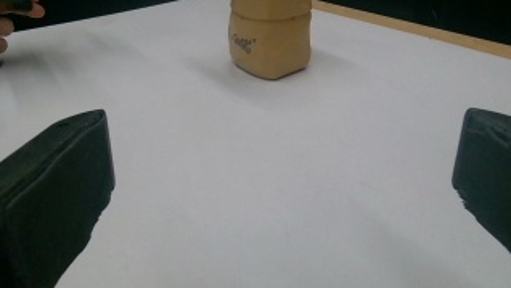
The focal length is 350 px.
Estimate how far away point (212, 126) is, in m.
0.266
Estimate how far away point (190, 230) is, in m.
0.181
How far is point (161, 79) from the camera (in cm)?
34.3
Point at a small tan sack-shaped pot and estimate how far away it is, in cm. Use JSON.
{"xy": [270, 16], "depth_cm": 29.8}
